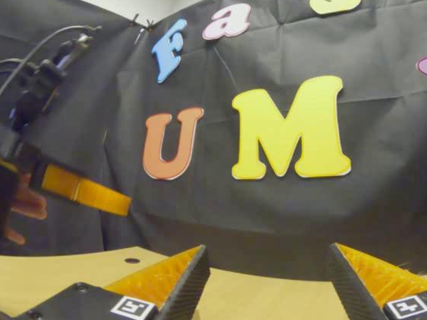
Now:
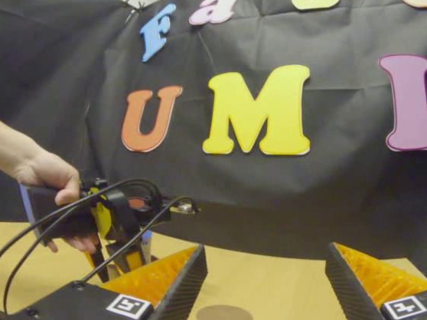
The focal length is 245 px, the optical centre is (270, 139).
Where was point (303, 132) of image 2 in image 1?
[342, 150]
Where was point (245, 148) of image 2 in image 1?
[279, 171]
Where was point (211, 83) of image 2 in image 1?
[235, 103]
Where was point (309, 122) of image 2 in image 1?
[347, 138]
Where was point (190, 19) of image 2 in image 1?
[203, 34]
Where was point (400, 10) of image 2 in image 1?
[426, 7]
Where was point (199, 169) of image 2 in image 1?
[230, 196]
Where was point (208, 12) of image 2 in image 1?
[222, 25]
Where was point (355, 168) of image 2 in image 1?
[403, 185]
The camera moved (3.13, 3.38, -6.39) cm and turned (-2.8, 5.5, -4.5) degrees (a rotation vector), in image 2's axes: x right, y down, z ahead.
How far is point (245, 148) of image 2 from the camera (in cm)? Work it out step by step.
In image 1: (279, 171)
Lens distortion: too large to triangulate
Depth by eye ~ 73.1 cm
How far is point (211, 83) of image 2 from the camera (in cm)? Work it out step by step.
In image 1: (235, 103)
Lens distortion: too large to triangulate
Depth by eye ~ 86.0 cm
